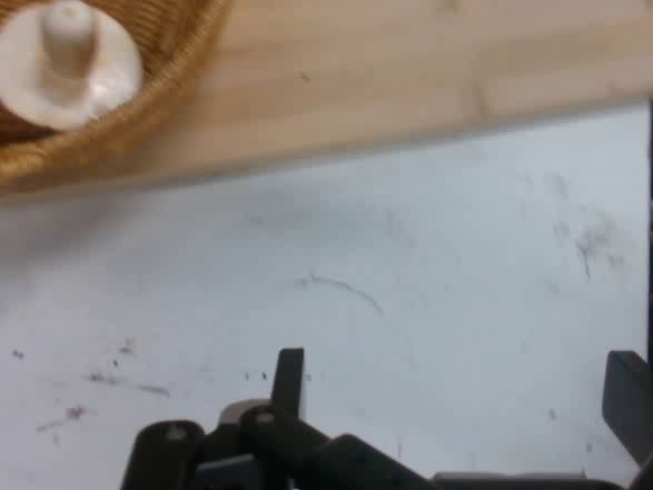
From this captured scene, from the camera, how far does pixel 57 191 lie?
0.395 metres

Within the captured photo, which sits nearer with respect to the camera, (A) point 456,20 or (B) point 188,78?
(B) point 188,78

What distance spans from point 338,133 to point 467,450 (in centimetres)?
19.6

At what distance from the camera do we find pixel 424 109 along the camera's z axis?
406 mm

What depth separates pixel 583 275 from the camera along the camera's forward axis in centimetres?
39.0

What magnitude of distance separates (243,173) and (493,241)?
0.154m

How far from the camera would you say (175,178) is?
400mm

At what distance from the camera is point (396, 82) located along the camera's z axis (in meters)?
0.410

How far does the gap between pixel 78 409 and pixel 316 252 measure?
0.513 feet

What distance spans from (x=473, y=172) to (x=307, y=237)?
0.107 m

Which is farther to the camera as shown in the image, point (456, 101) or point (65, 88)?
point (456, 101)

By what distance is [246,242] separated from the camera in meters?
0.394

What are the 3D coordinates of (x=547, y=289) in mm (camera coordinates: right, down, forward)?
(128, 26, 388)

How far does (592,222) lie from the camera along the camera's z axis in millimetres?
397

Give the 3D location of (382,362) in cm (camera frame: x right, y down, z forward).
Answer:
(3.1, 6.7, 37.9)

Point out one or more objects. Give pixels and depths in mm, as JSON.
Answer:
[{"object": "mushroom", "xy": [62, 61], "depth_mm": 342}]

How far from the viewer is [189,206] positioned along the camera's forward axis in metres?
0.398
